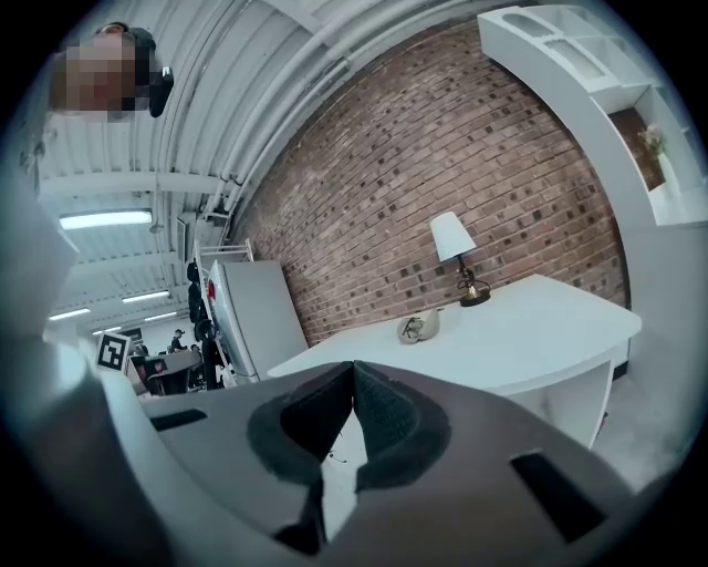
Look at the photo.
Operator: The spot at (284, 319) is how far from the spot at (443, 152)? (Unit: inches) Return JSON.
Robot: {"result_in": 59.3}
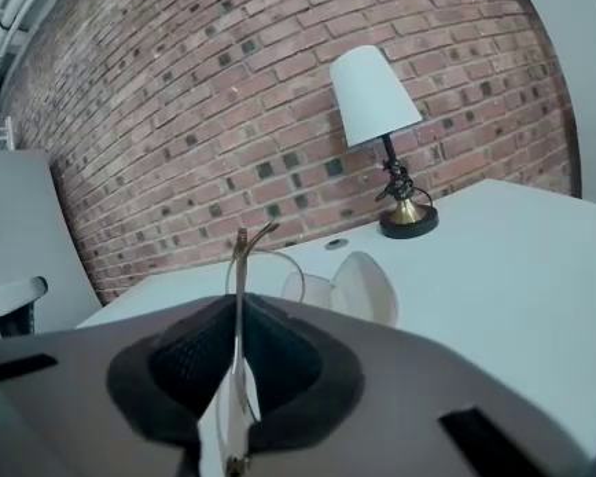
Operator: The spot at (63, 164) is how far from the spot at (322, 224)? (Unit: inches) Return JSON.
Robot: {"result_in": 46.9}
